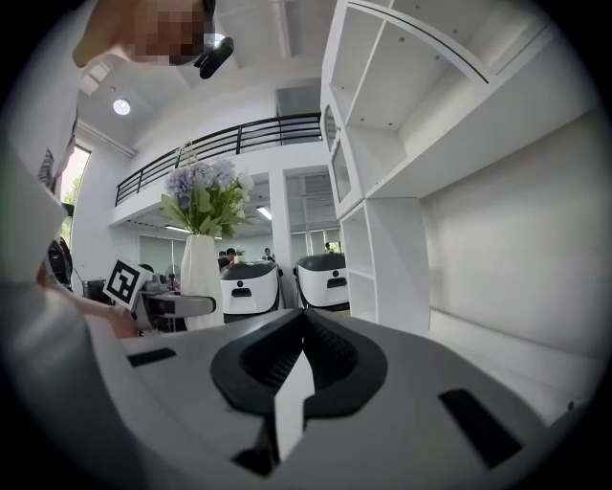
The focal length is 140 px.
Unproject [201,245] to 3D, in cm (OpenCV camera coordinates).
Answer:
(-18.5, 0.5, 22.2)

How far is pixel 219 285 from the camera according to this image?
0.237 m

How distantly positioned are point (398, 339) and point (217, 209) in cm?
29.5

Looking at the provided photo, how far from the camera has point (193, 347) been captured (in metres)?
0.049

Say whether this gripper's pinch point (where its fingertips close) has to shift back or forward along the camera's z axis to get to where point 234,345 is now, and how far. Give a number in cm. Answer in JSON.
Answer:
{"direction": "back", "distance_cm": 5.0}

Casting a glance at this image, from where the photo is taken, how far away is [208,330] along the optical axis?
0.213 feet

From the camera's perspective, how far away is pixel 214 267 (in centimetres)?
23.8

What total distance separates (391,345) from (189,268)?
276mm

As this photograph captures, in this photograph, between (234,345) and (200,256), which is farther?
(200,256)

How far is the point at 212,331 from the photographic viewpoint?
0.065 m

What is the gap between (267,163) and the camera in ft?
6.787

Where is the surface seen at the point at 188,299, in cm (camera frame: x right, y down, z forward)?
(-17.4, 8.4, 17.1)

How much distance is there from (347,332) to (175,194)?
12.03 inches

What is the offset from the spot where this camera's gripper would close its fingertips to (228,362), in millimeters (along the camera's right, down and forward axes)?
(-25, -4, -61)

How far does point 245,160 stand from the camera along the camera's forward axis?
1.952 metres

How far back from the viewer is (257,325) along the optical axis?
0.076 meters

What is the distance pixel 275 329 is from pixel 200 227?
238mm

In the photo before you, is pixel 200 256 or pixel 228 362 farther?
pixel 200 256

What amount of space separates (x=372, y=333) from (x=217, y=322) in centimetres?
25.6

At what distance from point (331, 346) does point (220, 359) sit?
0.194 ft

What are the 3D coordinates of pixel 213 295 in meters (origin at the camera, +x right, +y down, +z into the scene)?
(-0.164, 0.094, 0.222)

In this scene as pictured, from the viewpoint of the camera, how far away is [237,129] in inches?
87.62

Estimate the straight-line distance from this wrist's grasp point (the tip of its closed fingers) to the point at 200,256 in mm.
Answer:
211
